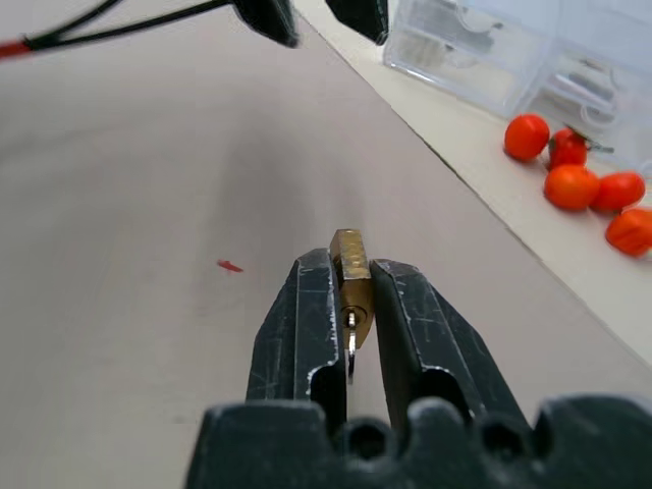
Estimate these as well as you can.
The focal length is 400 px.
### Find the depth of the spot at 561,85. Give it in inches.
Maybe 15.7 inches.

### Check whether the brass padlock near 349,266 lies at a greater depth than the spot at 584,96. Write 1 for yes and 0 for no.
0

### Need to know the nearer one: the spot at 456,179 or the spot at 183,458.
The spot at 183,458 is nearer the lens.

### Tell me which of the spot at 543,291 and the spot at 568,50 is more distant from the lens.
the spot at 568,50

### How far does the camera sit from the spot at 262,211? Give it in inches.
Estimated at 9.9 inches.

